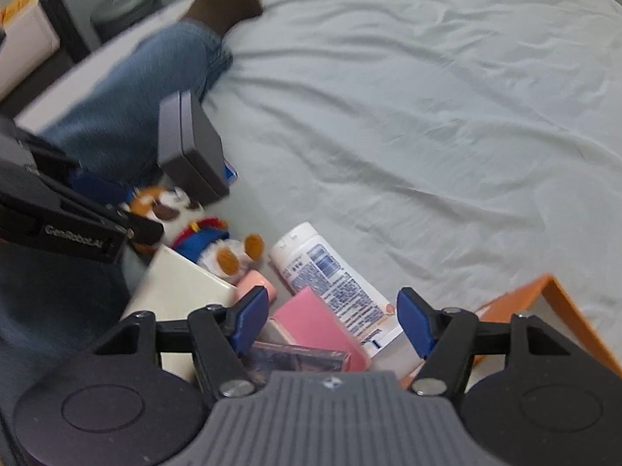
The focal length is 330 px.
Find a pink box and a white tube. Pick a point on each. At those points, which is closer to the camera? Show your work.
Pink box: pixel (318, 324), depth ≈ 21.8 cm
White tube: pixel (335, 285), depth ≈ 24.3 cm
Depths: 21.8 < 24.3
Answer: pink box
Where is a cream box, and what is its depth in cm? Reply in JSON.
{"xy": [182, 289], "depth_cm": 19.2}
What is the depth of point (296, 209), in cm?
29.1
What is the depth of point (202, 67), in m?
0.343
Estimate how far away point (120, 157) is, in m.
0.250
